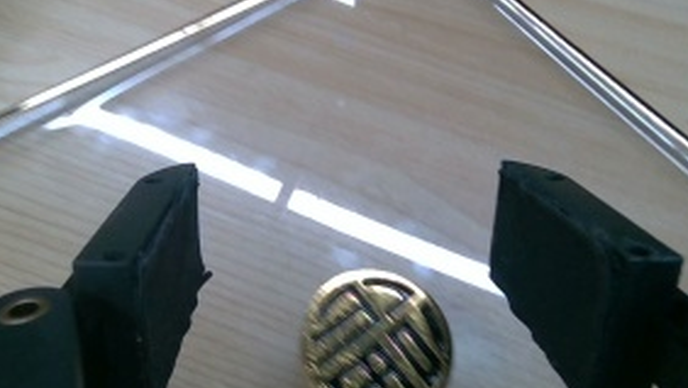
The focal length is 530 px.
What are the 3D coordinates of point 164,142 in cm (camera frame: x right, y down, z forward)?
(-5.9, -1.7, 16.8)

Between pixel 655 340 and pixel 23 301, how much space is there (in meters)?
0.082

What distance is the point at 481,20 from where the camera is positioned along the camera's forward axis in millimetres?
202

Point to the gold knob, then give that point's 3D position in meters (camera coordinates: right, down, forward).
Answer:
(379, 345), at (0.008, 0.033, 0.121)

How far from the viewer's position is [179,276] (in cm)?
8.5

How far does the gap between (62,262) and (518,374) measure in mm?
130

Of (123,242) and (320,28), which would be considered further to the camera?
(320,28)

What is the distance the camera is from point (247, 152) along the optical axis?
0.555 ft

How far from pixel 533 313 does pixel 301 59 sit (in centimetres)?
12.6

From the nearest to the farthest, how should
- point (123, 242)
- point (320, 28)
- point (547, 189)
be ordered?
point (123, 242) → point (547, 189) → point (320, 28)

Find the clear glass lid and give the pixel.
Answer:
(420, 98)

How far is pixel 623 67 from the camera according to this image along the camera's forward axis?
0.197m

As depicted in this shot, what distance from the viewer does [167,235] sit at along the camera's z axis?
77 millimetres

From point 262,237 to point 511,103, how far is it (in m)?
0.097

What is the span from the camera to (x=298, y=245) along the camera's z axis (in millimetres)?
157

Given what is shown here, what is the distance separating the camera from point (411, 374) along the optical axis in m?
0.119

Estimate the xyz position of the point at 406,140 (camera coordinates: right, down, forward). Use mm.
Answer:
(20, -18, 176)

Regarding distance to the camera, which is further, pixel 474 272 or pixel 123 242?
pixel 474 272

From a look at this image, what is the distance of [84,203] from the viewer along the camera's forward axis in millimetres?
156
